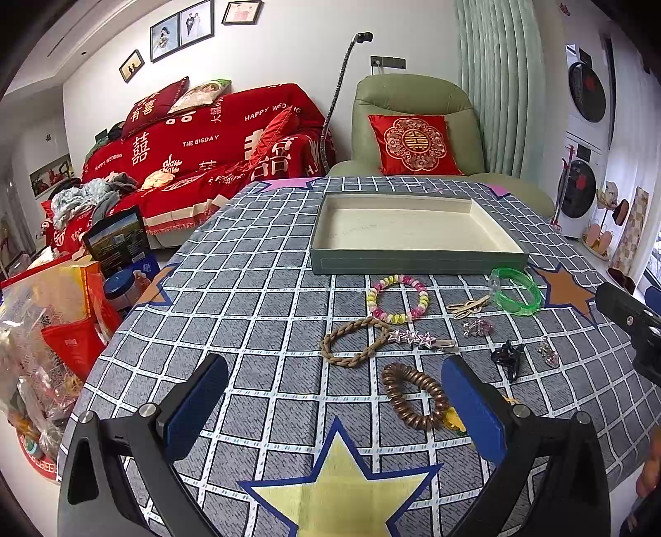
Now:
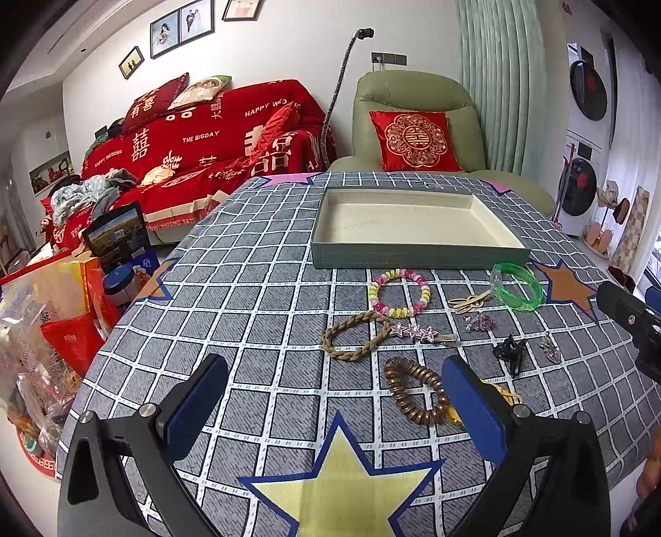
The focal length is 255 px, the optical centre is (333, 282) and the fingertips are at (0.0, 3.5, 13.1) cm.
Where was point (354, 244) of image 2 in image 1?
[353, 250]
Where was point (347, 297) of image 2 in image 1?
[345, 303]
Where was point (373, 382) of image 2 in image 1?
[371, 387]
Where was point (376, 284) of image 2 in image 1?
[374, 290]
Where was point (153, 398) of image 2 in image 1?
[154, 401]
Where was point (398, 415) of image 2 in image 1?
[396, 420]
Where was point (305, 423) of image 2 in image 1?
[303, 428]
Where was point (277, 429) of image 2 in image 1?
[276, 434]
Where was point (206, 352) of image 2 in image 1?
[206, 357]
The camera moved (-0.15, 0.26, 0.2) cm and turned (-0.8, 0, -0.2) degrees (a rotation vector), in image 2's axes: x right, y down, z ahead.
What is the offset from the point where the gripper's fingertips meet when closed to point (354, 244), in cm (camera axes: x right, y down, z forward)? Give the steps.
In image 1: (353, 250)
Lens distortion: small
Corrected for the turn = (353, 250) rotated by (0.8, 0, 0.2) degrees = (353, 246)
Shift in y = 246 − 244 = 2 px, too small to triangulate
Depth by eye ≈ 27.6 cm
Right of the camera = (x − centre x) × depth ÷ focal length = (354 − 333) × 27.6 ÷ 255 = 2.3 cm
Down from the camera = (y − centre y) × depth ÷ focal length = (244 − 282) × 27.6 ÷ 255 = -4.1 cm
Offset = (right, down, depth) − fingertips = (2.3, -4.1, 27.6) − (0.0, 3.5, 13.1) = (2.3, -7.6, 14.5) cm
Between the fingers? no
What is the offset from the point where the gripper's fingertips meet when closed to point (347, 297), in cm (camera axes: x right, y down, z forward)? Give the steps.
In image 1: (345, 303)
Lens distortion: small
Corrected for the turn = (345, 303) rotated by (0.8, 0, 0.2) degrees = (345, 299)
Shift in x = 345 − 347 = -2 px, too small to triangulate
Depth by eye ≈ 26.1 cm
Right of the camera = (x − centre x) × depth ÷ focal length = (347 − 333) × 26.1 ÷ 255 = 1.4 cm
Down from the camera = (y − centre y) × depth ÷ focal length = (297 − 282) × 26.1 ÷ 255 = 1.5 cm
Offset = (right, down, depth) − fingertips = (1.4, 1.5, 26.1) − (0.0, 3.5, 13.1) = (1.4, -2.0, 13.0) cm
Between the fingers? no
